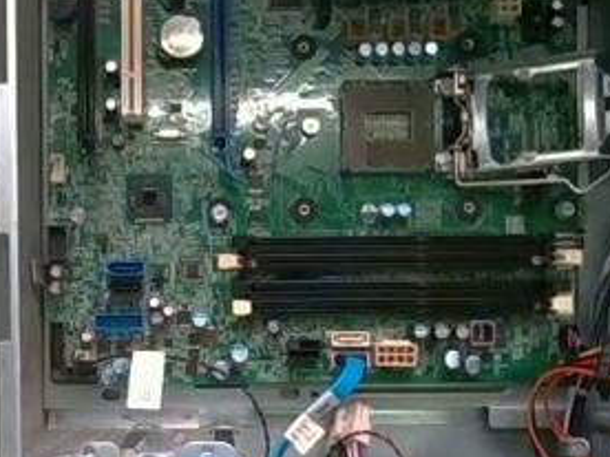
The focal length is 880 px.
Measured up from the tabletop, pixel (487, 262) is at 1.7 centimetres.
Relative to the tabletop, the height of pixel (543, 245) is 2.0 centimetres.
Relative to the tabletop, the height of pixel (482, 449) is 0.0 centimetres.
